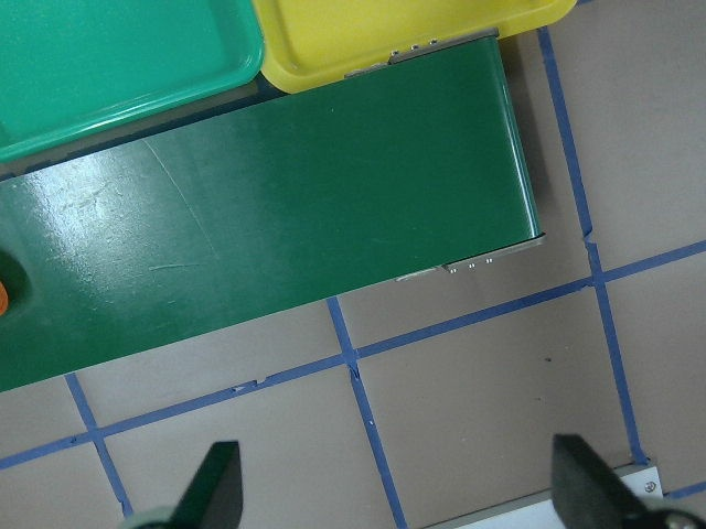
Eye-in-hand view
In the real scene, point (92, 450) and point (494, 252) are separated by 15.9 in, point to point.
The image puts point (474, 220) at a depth of 14.9 in.
The straight-line distance between point (474, 220) and point (438, 98) is 3.6 in.
The image puts point (92, 450) at a depth of 18.7 in.
From the viewpoint of this photo, point (438, 98) is 14.4 in away.
